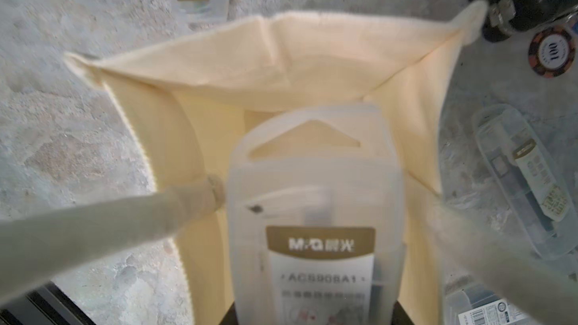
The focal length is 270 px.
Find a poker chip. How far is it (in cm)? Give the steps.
Pixel: (551, 48)
Edges: (529, 63), (574, 41)
Size in the image = sqrt((574 - 529)^2 + (63 - 41)^2) = 50 px
True size: about 4.3 cm
Depth = focal length * true size / size in the image = 270 * 4.3 / 50 = 23.2 cm
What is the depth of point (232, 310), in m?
0.086
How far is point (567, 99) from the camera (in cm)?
24.4
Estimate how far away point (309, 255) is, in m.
0.066
